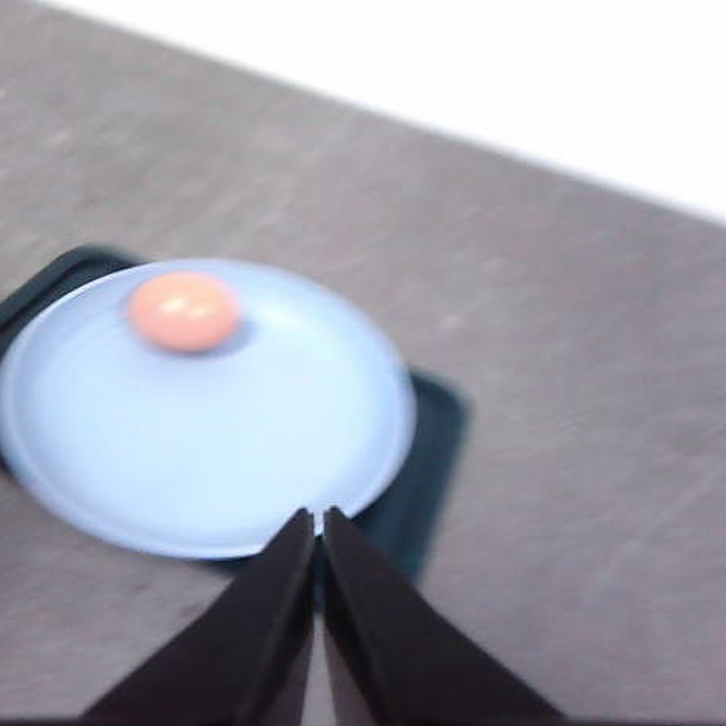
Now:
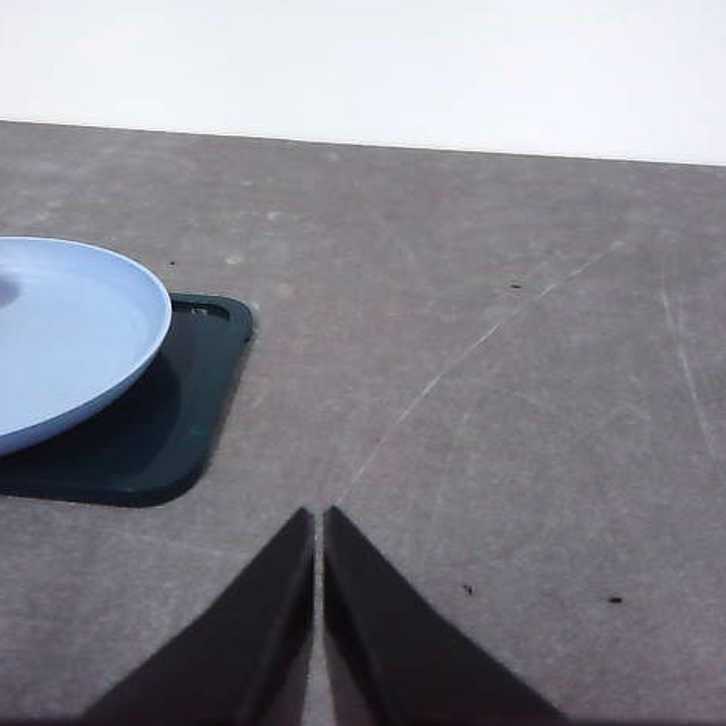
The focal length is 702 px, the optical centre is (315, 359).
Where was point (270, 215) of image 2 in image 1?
[490, 266]
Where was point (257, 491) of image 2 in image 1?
hidden
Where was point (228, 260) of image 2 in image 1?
[447, 322]
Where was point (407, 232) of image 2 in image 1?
[626, 324]
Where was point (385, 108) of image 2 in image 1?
[628, 149]
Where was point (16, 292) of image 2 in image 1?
[254, 334]
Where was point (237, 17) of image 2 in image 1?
[505, 20]
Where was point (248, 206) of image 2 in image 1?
[469, 246]
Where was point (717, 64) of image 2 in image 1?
out of view
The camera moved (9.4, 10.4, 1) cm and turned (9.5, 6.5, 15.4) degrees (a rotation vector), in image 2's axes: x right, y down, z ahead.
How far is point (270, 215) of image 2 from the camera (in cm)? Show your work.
Same point in image 1: (490, 266)
Lens distortion: small
Without the rotation = (490, 266) rotated by (-9.5, -6.5, -15.4) degrees = (392, 351)
Disparity in y = 351 - 215 = 136 px
Pixels from centre = 351 - 359 = -8 px
Depth = (focal length · move down - pixels from centre · move ahead) / disparity = (702 · 10.4 - (-8) · 1) / 136 = (7300.8 - (-8)) / 136 = 7308.8 / 136 = 53.7 cm
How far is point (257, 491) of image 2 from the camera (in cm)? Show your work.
Same point in image 1: hidden, so can't triangulate
Estimated depth ≈ 29.4 cm
